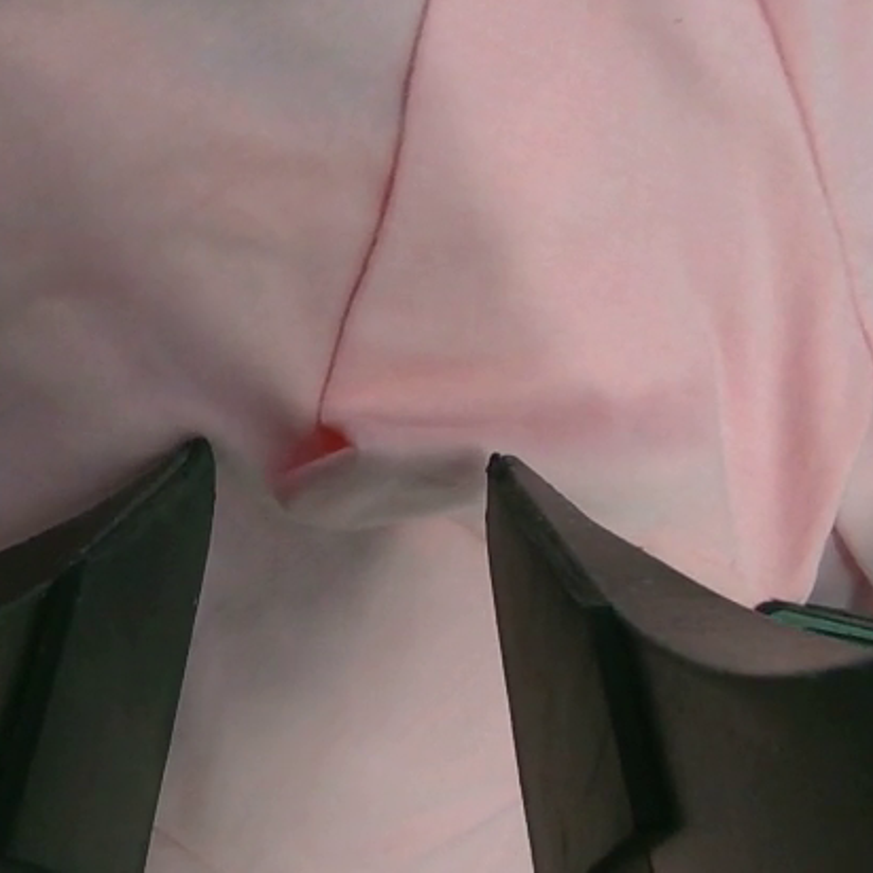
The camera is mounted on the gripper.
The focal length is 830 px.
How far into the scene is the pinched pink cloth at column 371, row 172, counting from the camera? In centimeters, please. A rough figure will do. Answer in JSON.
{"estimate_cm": 15}

